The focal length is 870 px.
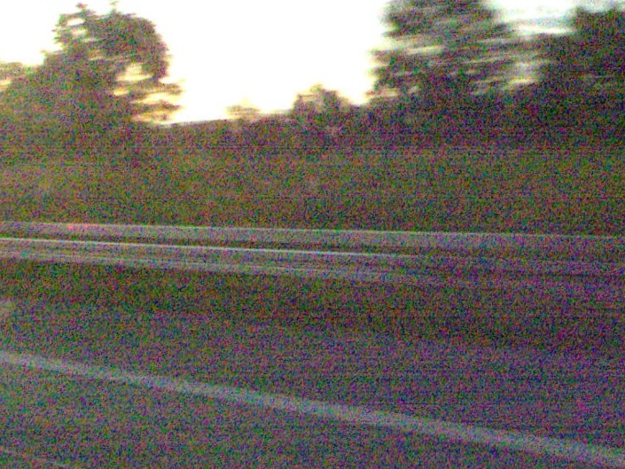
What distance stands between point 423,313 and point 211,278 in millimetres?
4065

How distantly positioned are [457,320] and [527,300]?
0.75 metres

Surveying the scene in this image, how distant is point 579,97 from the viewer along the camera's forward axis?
45.2m

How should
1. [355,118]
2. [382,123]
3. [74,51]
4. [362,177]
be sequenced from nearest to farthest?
1. [362,177]
2. [74,51]
3. [382,123]
4. [355,118]

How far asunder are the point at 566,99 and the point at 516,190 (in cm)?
3955

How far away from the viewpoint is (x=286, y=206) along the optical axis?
15113 mm

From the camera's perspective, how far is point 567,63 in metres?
47.9

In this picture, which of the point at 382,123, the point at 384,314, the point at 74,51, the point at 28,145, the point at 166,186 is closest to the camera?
the point at 384,314

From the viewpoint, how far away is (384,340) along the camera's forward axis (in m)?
8.47

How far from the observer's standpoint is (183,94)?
173 ft

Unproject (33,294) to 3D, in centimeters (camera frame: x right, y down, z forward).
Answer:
(-386, 79, 1303)

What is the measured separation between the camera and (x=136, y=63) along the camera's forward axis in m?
51.6

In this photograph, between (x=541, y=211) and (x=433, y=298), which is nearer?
(x=433, y=298)

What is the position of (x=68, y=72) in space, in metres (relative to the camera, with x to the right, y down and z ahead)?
(-13.47, -8.82, 50.98)

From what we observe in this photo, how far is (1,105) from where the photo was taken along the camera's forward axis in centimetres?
5886

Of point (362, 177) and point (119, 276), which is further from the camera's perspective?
point (362, 177)

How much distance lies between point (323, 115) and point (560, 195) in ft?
188

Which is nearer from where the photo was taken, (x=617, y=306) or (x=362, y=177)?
(x=617, y=306)

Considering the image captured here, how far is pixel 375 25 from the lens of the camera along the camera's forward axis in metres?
26.2

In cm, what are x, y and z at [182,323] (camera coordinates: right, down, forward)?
(-139, 93, 999)

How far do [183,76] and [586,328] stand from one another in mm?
47888

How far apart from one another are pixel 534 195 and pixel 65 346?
25.1 ft

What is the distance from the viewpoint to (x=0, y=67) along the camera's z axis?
68.3 metres
